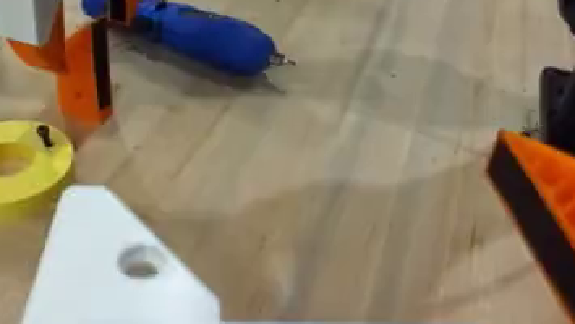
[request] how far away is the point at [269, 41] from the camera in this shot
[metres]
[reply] 0.508 metres.
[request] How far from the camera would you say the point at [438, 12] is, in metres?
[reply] 0.680 metres.
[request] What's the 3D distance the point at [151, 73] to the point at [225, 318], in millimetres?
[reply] 260 millimetres.
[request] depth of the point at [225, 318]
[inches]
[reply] 13.1 inches.
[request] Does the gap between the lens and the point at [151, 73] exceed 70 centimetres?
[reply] No.
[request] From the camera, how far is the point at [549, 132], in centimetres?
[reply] 49.0 centimetres.
